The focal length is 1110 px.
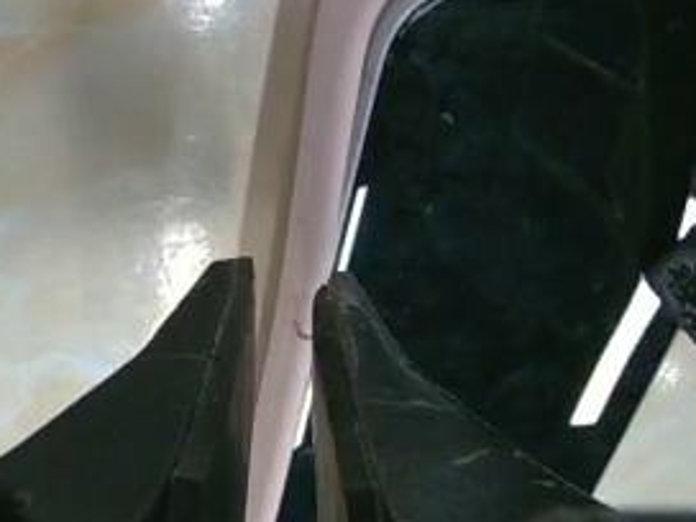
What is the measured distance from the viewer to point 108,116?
0.470 feet

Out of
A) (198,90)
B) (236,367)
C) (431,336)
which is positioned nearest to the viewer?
(236,367)

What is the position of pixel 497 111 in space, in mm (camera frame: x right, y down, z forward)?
(20, -20, 150)

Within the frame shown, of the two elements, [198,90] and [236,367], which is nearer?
[236,367]

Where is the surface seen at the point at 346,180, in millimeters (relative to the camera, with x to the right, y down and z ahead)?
(0, -11, 150)

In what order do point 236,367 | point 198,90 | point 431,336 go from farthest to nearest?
1. point 431,336
2. point 198,90
3. point 236,367

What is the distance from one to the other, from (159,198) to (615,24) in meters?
0.067

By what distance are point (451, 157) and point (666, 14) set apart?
0.034 m

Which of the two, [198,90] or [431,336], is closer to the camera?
[198,90]

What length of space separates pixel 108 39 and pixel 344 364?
0.055 m

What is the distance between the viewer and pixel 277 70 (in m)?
0.150

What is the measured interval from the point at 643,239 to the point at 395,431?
0.317 ft

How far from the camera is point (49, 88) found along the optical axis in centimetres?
13.6

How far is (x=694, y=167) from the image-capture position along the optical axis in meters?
0.169

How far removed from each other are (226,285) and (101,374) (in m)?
0.048

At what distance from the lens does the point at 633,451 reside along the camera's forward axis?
0.263 metres

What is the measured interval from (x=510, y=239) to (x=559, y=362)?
34mm

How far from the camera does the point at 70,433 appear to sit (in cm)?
8.9

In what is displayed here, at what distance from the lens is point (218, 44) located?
143 millimetres

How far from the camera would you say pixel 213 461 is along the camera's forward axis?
0.287ft

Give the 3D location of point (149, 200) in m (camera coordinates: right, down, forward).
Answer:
(-0.028, -0.009, 0.155)

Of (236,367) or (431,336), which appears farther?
(431,336)

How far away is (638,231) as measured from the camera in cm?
17.5
